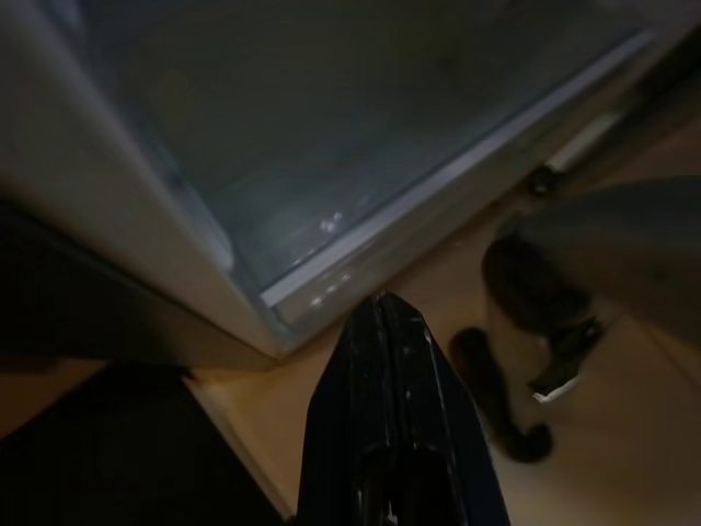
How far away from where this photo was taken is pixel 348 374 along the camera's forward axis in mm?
77

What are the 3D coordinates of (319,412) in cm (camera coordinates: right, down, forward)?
(-0.6, 2.6, 7.5)

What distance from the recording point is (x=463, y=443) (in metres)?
0.069

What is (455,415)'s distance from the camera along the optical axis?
72 millimetres

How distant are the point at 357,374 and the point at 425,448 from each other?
0.054 ft

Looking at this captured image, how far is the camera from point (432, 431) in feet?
0.224

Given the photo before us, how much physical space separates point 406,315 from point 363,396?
0.023 meters

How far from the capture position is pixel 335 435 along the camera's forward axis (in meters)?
0.069

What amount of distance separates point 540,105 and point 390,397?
1.634ft

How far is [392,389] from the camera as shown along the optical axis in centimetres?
7.4

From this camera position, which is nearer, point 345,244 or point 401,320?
point 401,320

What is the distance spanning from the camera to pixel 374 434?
0.219ft

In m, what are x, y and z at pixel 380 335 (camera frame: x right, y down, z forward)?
(0.005, 0.014, 0.084)

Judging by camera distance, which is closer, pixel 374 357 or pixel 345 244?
pixel 374 357

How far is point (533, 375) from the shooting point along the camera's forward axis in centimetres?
47.0

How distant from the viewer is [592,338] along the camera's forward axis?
0.395 metres

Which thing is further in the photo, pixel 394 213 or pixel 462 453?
pixel 394 213

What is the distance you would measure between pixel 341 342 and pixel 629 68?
1.932ft

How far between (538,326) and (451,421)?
374mm

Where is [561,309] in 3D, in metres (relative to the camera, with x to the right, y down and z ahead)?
(0.177, 0.041, 0.382)
